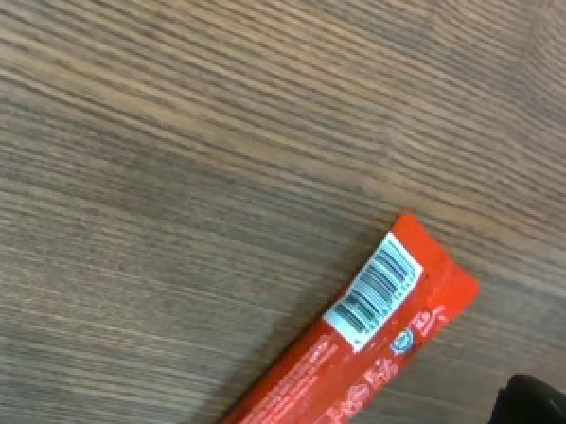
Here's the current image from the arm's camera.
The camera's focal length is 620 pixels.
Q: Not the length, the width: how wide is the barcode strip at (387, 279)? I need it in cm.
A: 1.4 cm.
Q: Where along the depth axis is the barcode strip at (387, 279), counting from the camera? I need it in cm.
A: 17.7 cm.
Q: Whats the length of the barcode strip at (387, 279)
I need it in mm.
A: 31 mm.
